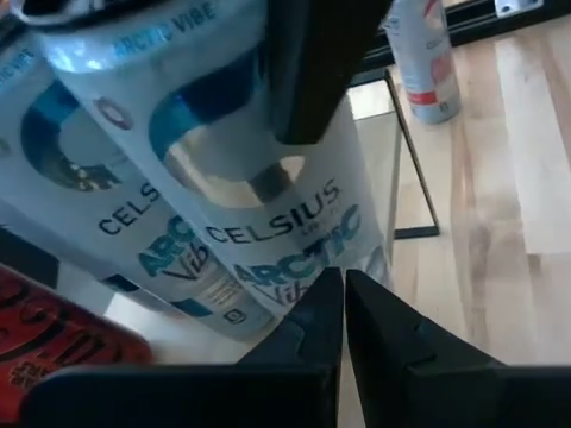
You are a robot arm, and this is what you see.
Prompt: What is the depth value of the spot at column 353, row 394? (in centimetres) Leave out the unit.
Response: 16.3

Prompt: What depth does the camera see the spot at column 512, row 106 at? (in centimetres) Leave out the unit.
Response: 39.4

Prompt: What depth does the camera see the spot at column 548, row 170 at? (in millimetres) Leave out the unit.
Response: 333

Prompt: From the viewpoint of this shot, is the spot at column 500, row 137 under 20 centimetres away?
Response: No.

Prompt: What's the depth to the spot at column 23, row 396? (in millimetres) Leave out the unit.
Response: 157

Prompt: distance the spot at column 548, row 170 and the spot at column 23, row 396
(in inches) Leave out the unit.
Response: 15.8

